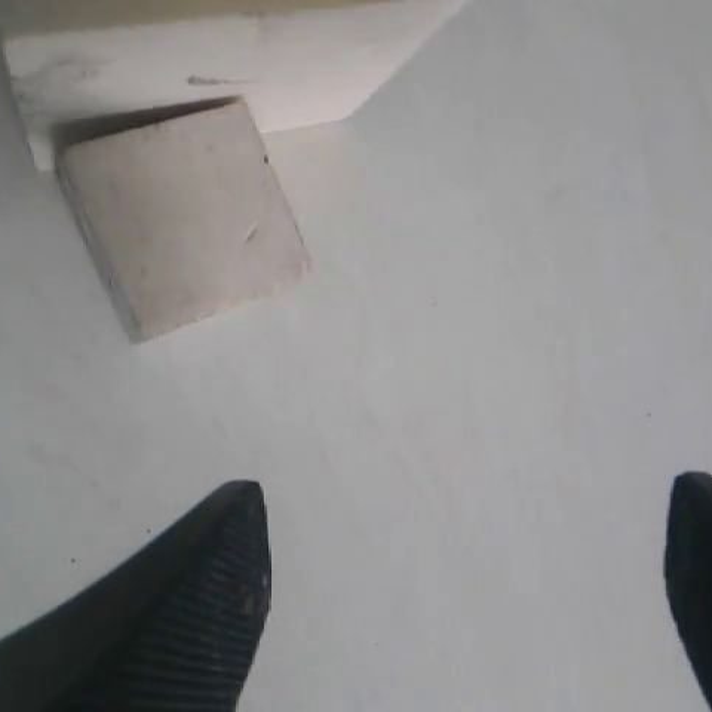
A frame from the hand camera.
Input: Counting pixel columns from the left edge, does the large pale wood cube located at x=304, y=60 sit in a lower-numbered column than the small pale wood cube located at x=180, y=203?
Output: No.
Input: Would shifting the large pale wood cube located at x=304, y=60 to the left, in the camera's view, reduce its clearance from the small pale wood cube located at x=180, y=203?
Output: Yes.
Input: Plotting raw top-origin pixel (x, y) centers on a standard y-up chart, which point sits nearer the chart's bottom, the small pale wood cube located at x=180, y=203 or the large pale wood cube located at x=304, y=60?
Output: The large pale wood cube.
